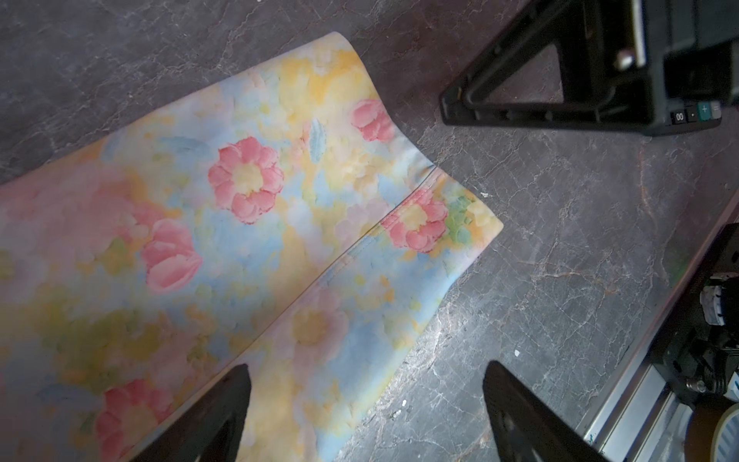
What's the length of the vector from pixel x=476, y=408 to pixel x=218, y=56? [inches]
12.6 in
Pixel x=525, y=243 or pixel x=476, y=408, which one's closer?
pixel x=476, y=408
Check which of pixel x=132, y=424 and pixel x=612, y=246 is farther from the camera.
pixel x=612, y=246
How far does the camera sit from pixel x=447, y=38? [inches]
9.9 in
